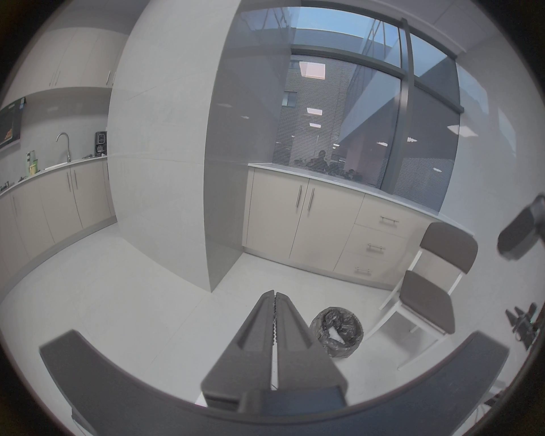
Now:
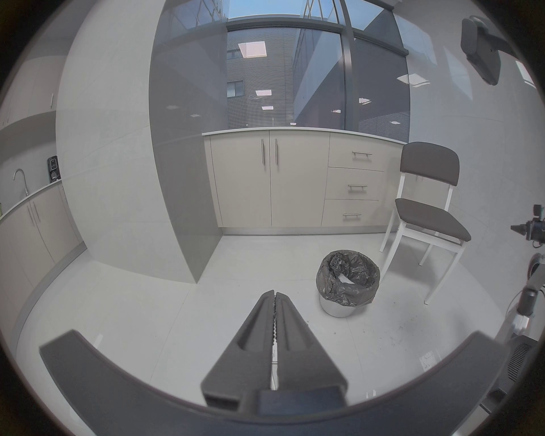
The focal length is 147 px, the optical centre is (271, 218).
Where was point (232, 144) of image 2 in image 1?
[273, 182]
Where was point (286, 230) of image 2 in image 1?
[301, 265]
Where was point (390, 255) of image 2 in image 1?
[382, 321]
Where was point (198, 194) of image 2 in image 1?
[233, 219]
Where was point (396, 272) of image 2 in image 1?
[385, 333]
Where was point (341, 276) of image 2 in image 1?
[331, 328]
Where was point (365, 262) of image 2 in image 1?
[355, 324]
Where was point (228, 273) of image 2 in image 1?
[239, 291]
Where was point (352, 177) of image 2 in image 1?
[374, 237]
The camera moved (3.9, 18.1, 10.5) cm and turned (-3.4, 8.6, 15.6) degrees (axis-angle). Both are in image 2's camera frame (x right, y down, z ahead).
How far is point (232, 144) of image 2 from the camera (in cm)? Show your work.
Same point in image 1: (273, 182)
Lens distortion: too large to triangulate
Depth by eye ≈ 83.7 cm
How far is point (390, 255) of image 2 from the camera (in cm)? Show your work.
Same point in image 1: (382, 321)
Lens distortion: too large to triangulate
Depth by eye ≈ 58.9 cm
